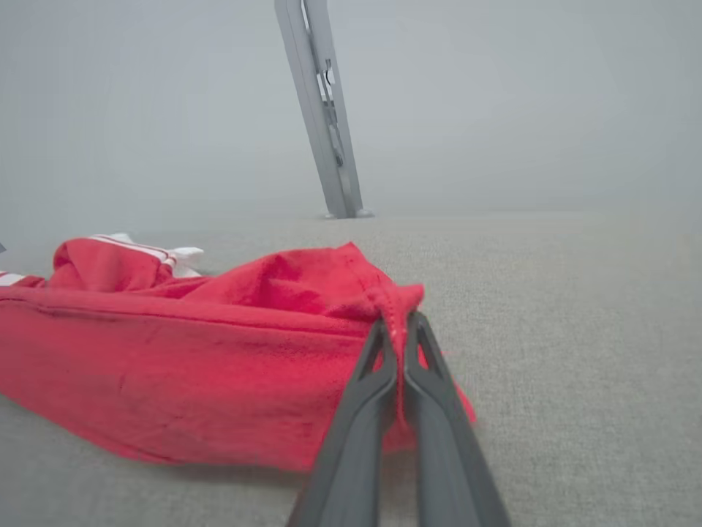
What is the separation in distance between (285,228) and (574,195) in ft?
1.68

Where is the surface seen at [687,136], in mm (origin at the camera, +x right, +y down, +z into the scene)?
(527, -204, 512)

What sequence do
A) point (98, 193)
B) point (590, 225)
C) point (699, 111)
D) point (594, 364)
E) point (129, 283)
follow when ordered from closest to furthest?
point (594, 364) → point (129, 283) → point (590, 225) → point (699, 111) → point (98, 193)

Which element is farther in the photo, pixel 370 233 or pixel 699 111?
pixel 699 111

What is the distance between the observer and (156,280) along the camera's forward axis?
0.26 meters

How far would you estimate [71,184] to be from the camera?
87.7 centimetres

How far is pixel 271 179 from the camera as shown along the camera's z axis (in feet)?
2.47

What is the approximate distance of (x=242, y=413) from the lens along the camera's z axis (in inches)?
6.17

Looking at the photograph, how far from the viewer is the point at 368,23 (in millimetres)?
566

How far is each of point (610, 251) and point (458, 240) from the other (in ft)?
0.45

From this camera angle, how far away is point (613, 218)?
34.7 cm

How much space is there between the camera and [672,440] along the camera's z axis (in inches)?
6.03

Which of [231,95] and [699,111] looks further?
[231,95]

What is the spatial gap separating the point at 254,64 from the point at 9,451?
0.60m

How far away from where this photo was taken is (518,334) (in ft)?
0.75

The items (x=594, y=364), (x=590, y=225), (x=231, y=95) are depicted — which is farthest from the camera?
(x=231, y=95)

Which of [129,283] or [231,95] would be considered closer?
[129,283]

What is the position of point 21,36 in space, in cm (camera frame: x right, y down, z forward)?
(-58.3, -40.1, 70.0)

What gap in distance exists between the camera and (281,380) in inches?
5.80

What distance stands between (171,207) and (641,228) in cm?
86.1

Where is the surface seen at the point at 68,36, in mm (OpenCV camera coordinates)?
(-485, -389, 682)

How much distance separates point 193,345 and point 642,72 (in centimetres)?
67.0

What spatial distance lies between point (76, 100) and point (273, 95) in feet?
1.31
